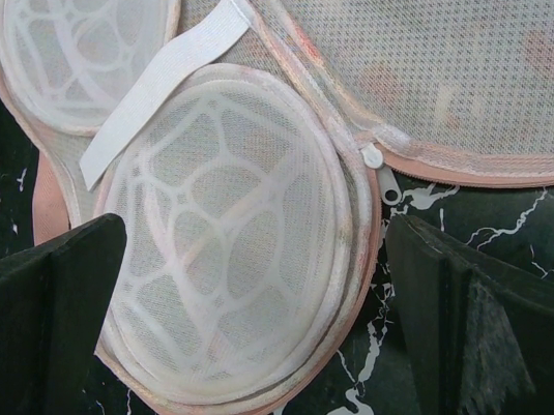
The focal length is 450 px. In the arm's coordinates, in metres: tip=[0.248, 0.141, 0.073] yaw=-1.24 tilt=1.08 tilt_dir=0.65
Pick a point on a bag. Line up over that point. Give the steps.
Bag: at (477, 52)
Where the gripper would land: (301, 222)
Error right in the picture ≈ 0.067 m
Error up in the picture ≈ 0.066 m
Picture right, in the arm's axes = (cos(yaw), sin(yaw)) = (cos(-1.24), sin(-1.24)) = (0.325, -0.946)
Picture up, in the arm's axes = (-sin(yaw), cos(yaw)) = (0.946, 0.325)
Move = error right × picture right + error up × picture up = 0.067 × (0.325, -0.946) + 0.066 × (0.946, 0.325) = (0.084, -0.042) m
Target = tip + move = (0.248, 0.141) + (0.084, -0.042) = (0.332, 0.099) m
Distance to move = √(0.084² + (-0.042)²) = 0.094 m
Lined up to begin with (within 0.02 m)? 0.094 ≥ 0.02, so no
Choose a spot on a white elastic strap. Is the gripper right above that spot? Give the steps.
White elastic strap: at (203, 42)
Where the gripper would land: (301, 222)
Error right in the picture ≈ -0.053 m
Error up in the picture ≈ 0.086 m
Picture right, in the arm's axes = (cos(yaw), sin(yaw)) = (cos(-1.24), sin(-1.24)) = (0.325, -0.946)
Picture up, in the arm's axes = (-sin(yaw), cos(yaw)) = (0.946, 0.325)
Move = error right × picture right + error up × picture up = -0.053 × (0.325, -0.946) + 0.086 × (0.946, 0.325) = (0.064, 0.078) m
Target = tip + move = (0.248, 0.141) + (0.064, 0.078) = (0.312, 0.219) m
Distance to move = √(0.064² + 0.078²) = 0.101 m
Lined up (within 0.02 m)? 0.101 ≥ 0.02, so no
